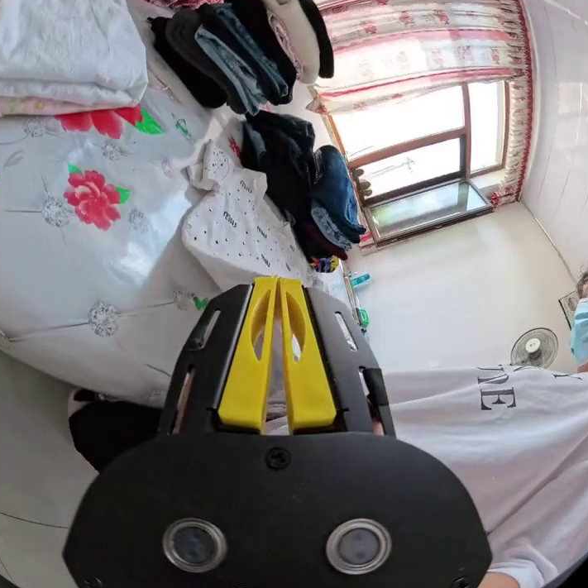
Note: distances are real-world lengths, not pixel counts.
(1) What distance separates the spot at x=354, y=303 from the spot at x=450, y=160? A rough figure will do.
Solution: 204 centimetres
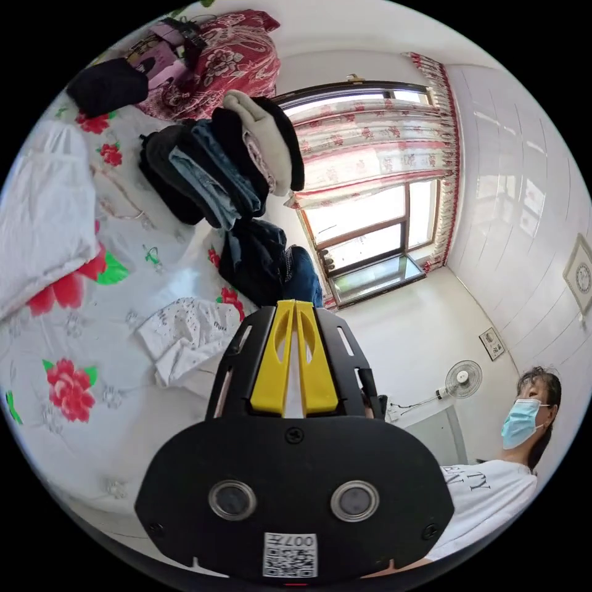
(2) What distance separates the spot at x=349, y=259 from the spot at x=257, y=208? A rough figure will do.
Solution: 232 centimetres
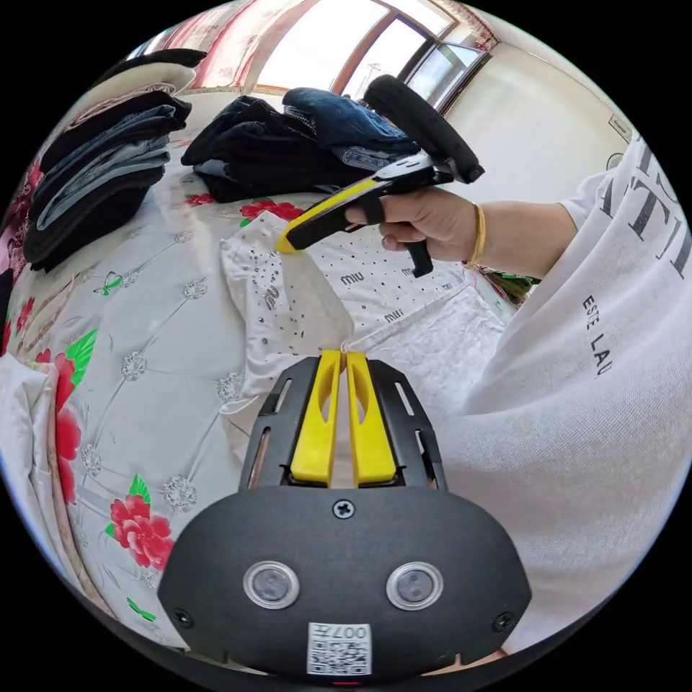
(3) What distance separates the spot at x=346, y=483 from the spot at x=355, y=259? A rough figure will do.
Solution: 37 centimetres
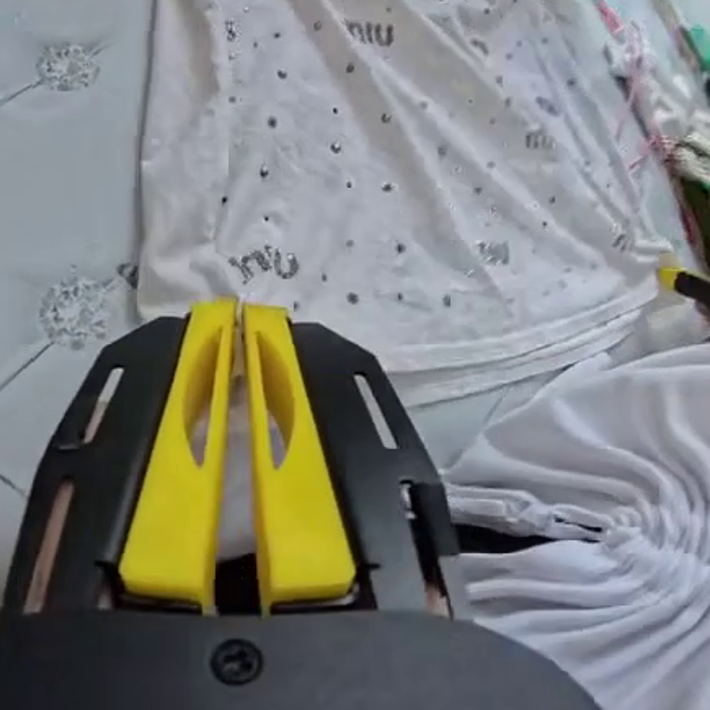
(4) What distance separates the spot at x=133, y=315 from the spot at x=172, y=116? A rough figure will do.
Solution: 12 centimetres
